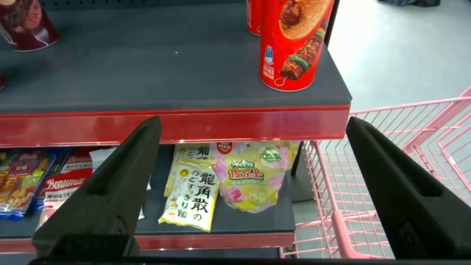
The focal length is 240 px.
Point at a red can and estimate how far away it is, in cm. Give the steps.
Position in the image: (293, 40)
Opposite edges: (260, 40), (322, 47)
Size in pixels = √((322 − 260)² + (47 − 40)²) = 62 px
Physical size ≈ 6.4 cm
Distance from the camera = focal length × physical size / size in pixels = 240 × 6.4 / 62 = 24.8 cm
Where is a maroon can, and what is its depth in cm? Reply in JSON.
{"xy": [26, 22], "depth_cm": 33.4}
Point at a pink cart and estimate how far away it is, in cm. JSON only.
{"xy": [436, 126], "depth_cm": 60.6}
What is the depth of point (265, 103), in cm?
26.8
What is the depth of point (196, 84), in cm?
29.2
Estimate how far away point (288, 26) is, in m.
0.23
